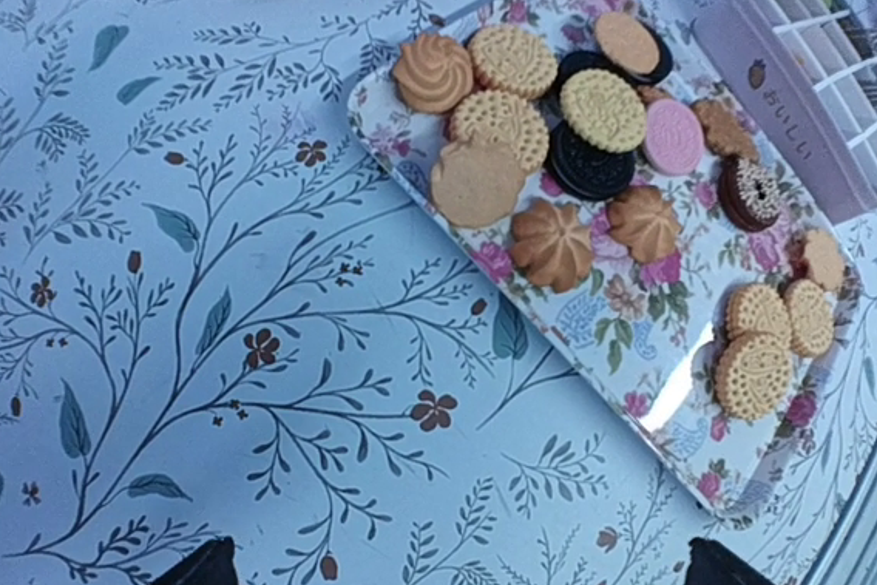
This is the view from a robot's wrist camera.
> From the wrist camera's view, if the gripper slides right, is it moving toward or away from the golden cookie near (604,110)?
Toward.
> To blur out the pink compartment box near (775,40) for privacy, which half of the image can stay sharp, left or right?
Left.
